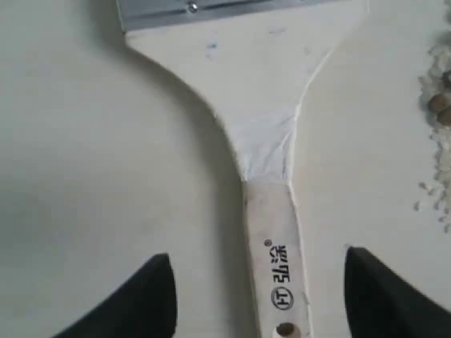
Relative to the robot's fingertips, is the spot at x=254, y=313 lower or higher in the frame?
lower
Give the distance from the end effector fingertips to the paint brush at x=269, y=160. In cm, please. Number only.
6.2
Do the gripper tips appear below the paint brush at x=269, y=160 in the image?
yes
